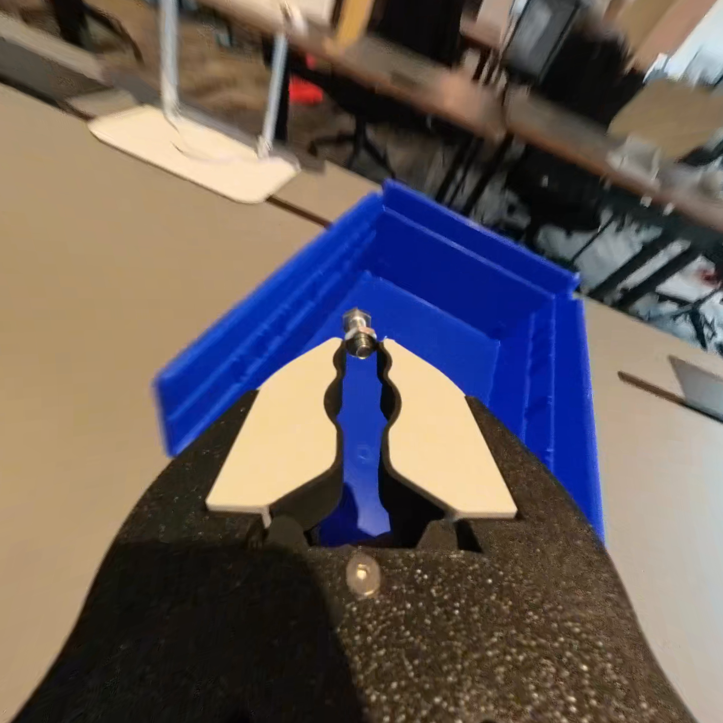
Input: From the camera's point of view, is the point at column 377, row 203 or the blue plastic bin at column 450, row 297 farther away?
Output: the blue plastic bin at column 450, row 297
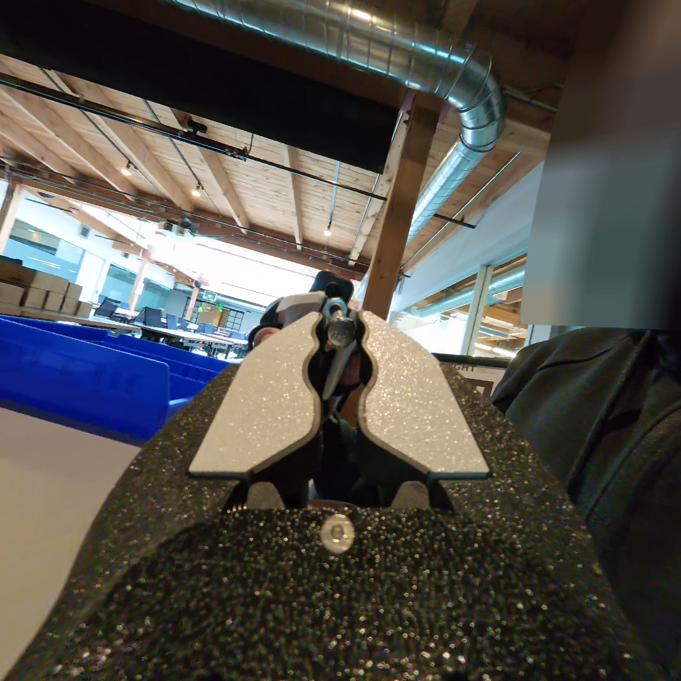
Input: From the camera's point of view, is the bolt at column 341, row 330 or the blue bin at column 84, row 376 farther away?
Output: the blue bin
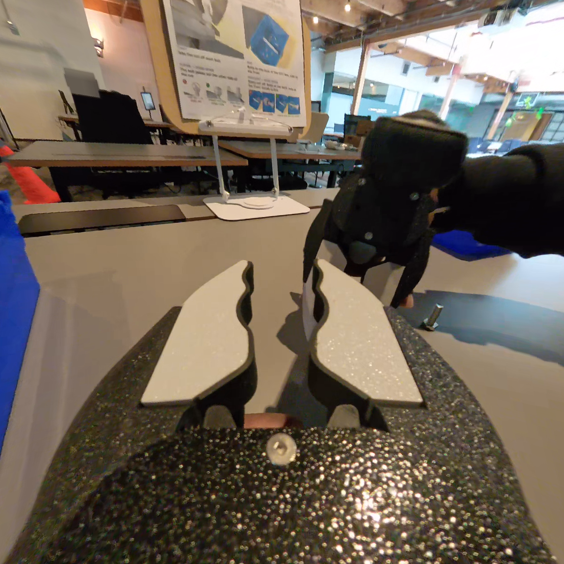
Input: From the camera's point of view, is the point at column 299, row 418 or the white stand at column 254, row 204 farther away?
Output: the white stand at column 254, row 204
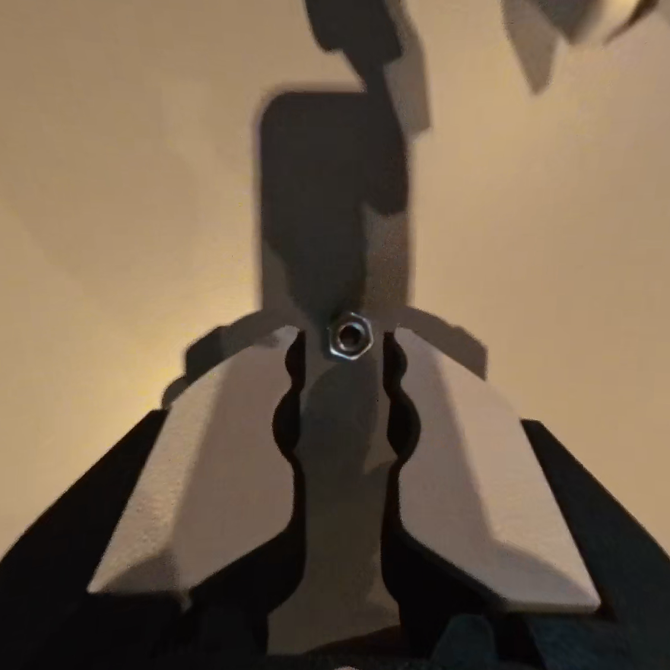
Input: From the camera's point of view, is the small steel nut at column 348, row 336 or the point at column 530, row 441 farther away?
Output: the small steel nut at column 348, row 336
